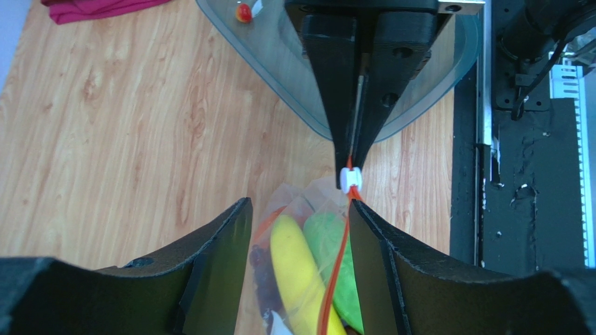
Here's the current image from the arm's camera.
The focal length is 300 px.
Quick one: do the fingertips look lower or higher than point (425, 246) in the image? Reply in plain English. In the image, the fingertips appear higher than point (425, 246).
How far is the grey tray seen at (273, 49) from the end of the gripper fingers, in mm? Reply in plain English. roughly 374 mm
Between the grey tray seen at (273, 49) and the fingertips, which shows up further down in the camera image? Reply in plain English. In the camera image, the fingertips appear further down.
